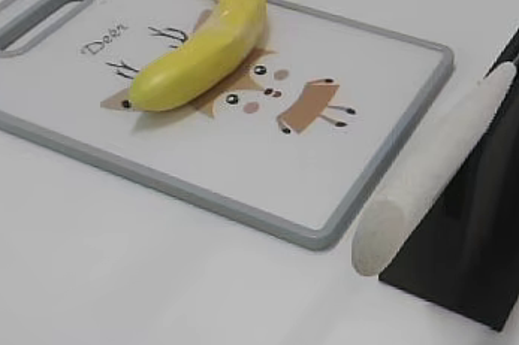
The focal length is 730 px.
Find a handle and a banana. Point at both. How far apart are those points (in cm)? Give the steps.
Handle: pixel (421, 176), depth ≈ 27.3 cm
Banana: pixel (192, 69), depth ≈ 50.0 cm
Offset in the image plane ≈ 16.7 cm
Depth offset = 50.0 - 27.3 = 22.7 cm
Straight-line distance = √(offset in the image plane² + depth offset²) = √(16.7² + 22.7²) = 28.2 cm
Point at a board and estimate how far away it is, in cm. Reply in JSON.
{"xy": [284, 148], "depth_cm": 49.3}
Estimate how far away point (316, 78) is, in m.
0.537
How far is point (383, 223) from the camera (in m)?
0.274
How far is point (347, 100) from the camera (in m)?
0.521
